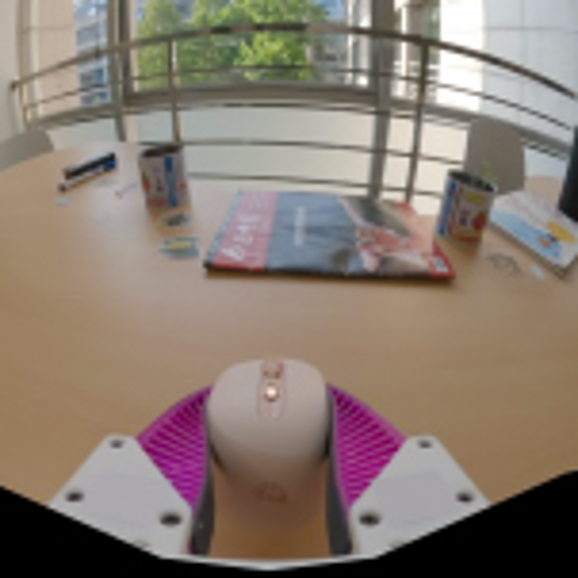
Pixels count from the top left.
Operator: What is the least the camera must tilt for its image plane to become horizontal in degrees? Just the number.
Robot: 51
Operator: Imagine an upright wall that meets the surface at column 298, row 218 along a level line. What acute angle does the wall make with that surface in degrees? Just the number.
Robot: 89
